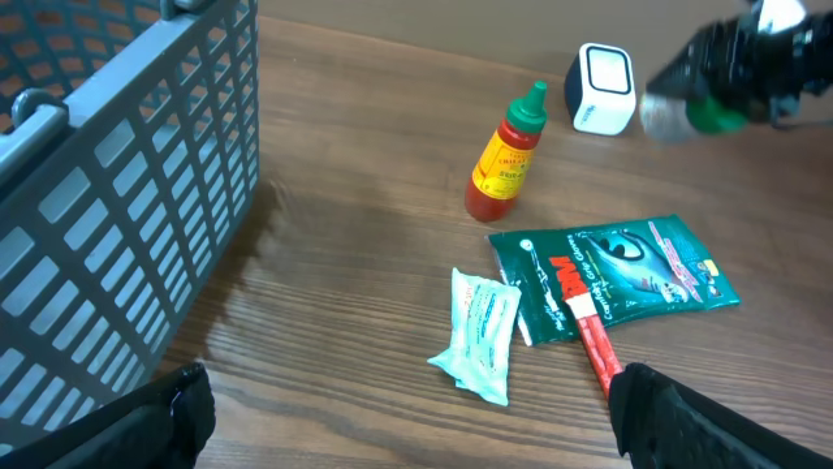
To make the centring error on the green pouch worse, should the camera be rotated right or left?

Left

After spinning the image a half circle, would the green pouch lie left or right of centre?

Left

